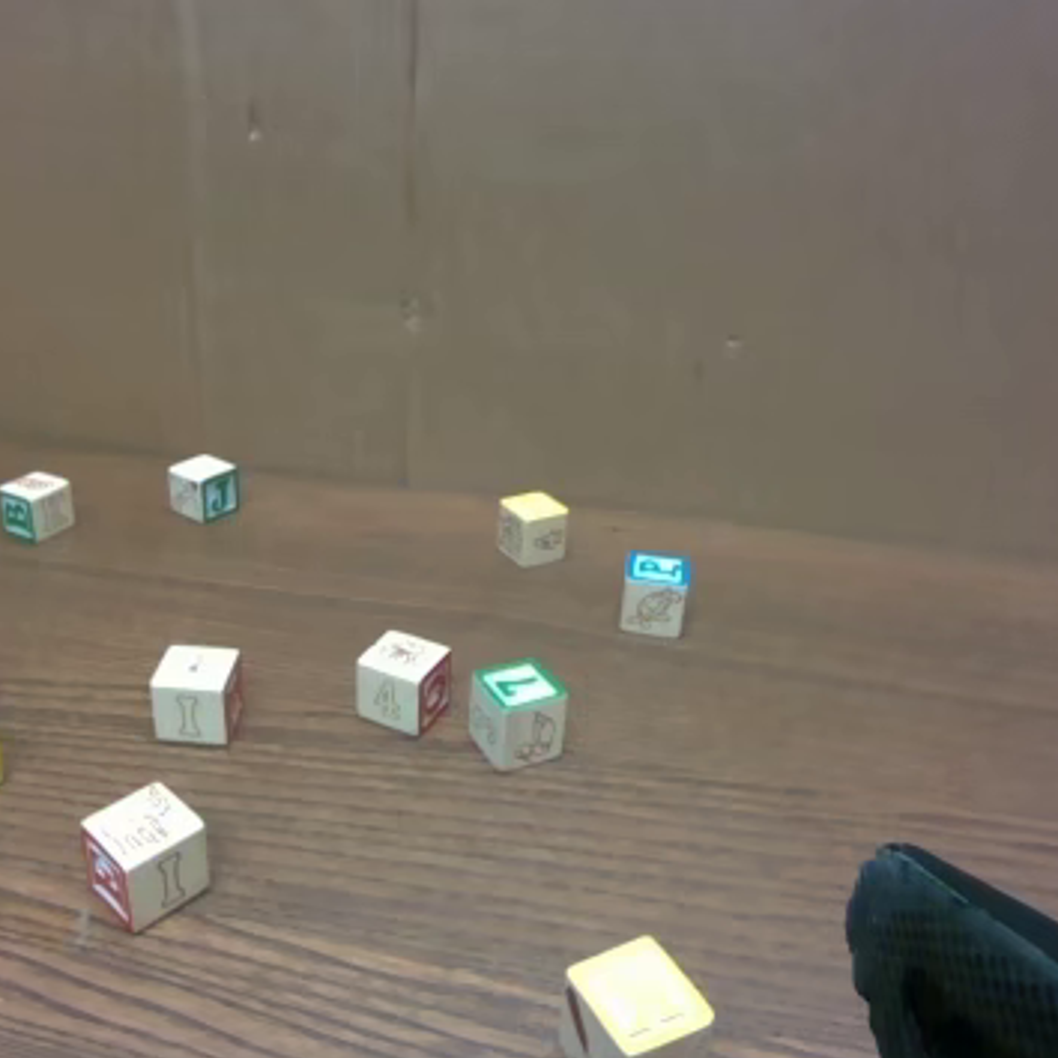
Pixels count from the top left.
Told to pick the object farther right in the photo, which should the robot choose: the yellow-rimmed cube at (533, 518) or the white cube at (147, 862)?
the yellow-rimmed cube
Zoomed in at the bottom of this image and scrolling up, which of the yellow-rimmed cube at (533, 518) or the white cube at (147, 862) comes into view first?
the white cube
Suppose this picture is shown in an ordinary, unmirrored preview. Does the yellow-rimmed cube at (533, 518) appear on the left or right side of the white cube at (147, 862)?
right
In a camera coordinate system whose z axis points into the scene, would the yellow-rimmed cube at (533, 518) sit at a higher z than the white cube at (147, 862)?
yes
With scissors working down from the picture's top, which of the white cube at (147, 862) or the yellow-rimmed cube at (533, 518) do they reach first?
the yellow-rimmed cube
